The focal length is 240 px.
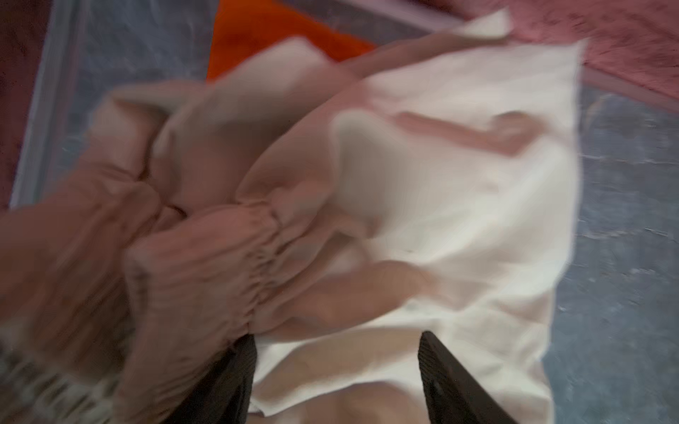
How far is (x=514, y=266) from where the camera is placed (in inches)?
5.14

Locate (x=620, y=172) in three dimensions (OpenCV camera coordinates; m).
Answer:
(0.290, -0.036, 0.243)

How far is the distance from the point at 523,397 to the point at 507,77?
7.35 inches

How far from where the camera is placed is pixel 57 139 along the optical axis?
156mm

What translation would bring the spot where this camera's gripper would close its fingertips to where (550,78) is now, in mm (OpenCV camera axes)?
(112, -115, 30)

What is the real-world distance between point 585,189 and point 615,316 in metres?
0.12

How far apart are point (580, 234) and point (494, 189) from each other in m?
0.21

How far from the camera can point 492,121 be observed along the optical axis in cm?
11.9

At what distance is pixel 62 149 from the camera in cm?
15.7

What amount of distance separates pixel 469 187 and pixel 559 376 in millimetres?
250

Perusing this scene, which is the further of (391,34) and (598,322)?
(598,322)

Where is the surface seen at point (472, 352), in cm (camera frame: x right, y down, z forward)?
(8.5, 8.4, 14.9)

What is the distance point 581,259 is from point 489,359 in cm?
17.0

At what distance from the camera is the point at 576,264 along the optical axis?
231 mm

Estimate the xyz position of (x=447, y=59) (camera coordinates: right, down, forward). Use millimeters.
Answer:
(51, -66, 111)

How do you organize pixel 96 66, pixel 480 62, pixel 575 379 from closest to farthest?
pixel 480 62, pixel 96 66, pixel 575 379

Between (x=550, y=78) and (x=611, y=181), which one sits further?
(x=611, y=181)

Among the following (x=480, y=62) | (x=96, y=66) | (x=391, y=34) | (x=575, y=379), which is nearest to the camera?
(x=480, y=62)

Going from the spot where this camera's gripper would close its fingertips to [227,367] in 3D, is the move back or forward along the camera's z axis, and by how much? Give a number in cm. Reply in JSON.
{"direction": "back", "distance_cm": 2.0}

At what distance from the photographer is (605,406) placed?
0.772ft

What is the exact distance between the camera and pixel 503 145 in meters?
0.11

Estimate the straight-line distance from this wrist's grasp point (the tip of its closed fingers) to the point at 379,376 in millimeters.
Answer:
49

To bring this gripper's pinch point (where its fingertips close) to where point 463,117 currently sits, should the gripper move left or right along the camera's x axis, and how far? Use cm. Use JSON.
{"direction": "right", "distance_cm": 6.2}

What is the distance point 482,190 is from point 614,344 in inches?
11.20

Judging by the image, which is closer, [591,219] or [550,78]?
[550,78]

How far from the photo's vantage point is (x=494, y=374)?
152 mm

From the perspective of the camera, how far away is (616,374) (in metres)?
0.24
